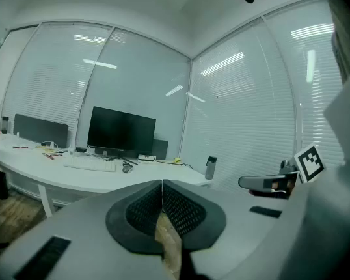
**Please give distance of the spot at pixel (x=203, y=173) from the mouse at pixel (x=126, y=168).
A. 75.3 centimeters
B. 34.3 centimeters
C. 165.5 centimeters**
A

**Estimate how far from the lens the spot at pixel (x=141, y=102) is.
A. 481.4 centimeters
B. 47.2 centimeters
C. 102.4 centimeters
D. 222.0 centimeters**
C

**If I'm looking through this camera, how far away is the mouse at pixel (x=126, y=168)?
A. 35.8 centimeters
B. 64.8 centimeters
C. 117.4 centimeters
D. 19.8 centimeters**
B

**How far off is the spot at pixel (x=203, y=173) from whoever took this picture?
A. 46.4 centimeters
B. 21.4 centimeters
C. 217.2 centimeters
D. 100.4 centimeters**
D

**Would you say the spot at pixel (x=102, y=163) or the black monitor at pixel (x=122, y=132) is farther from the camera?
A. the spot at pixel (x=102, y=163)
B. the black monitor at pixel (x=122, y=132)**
B

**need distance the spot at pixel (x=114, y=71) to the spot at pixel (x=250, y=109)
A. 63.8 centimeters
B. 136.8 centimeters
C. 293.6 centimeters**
B

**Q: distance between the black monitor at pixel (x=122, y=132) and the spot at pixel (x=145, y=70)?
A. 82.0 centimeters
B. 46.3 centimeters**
A

